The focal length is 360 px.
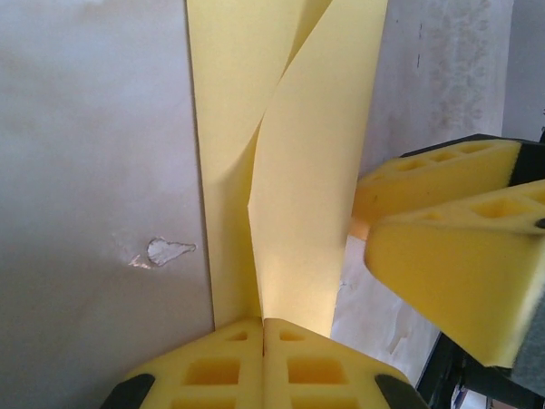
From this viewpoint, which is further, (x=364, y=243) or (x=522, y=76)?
(x=522, y=76)

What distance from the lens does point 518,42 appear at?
18.24 inches

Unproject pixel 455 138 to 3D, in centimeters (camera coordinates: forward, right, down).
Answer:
(25.8, 13.1, -4.7)

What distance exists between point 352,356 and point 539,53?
0.55 meters

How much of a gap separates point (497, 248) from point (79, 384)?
8.5cm

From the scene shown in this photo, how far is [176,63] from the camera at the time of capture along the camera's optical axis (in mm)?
70

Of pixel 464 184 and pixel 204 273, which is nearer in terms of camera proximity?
pixel 204 273

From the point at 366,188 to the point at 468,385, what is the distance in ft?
0.91

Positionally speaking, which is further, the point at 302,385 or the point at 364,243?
the point at 364,243

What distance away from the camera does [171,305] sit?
2.98 inches

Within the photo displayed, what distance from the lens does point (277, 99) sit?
93 millimetres

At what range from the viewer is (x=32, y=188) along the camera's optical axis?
0.05 metres

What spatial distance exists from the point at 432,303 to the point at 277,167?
0.167ft

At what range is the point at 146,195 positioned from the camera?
0.07 meters

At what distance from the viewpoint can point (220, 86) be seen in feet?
0.26

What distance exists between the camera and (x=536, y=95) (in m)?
0.47

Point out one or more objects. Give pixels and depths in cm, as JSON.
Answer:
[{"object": "paper", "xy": [303, 167], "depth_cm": 10.3}]

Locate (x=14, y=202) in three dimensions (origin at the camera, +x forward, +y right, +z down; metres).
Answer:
(0.050, -0.038, 0.000)
